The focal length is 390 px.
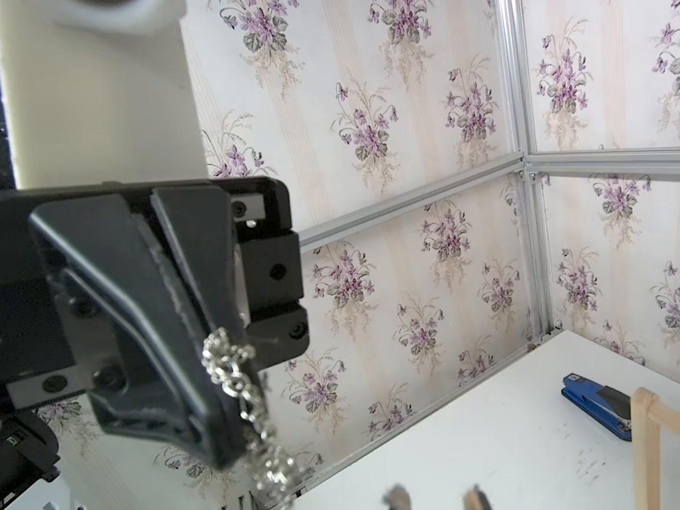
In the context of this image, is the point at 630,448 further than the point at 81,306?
Yes

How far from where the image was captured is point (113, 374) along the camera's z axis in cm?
13.2

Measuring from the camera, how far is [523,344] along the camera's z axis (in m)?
0.882

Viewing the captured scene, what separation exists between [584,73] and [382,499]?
29.22 inches

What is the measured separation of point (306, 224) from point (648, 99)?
567mm

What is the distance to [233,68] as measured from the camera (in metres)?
0.640

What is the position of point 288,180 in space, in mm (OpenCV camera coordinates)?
(-74, -111, 686)

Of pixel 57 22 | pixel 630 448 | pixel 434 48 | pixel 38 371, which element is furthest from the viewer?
pixel 434 48

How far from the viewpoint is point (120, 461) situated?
0.684m

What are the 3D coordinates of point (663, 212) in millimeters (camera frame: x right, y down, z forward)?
(515, -68, 536)

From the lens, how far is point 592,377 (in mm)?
654

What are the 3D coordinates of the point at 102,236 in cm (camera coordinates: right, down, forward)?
(-5.6, -0.3, 11.4)

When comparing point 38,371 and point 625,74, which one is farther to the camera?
point 625,74

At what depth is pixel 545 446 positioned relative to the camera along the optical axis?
569 millimetres

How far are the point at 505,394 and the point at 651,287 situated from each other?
12.76 inches

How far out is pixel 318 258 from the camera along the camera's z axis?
0.721m

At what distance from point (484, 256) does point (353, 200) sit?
314 mm

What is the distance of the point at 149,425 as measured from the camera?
0.389 feet

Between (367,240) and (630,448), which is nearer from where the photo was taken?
(630,448)

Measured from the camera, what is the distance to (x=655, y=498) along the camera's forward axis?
330 millimetres

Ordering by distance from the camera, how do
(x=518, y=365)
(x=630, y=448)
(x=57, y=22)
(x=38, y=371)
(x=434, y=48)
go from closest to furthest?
1. (x=57, y=22)
2. (x=38, y=371)
3. (x=630, y=448)
4. (x=434, y=48)
5. (x=518, y=365)

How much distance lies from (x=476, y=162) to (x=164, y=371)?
2.526 ft

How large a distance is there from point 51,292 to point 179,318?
0.170 feet
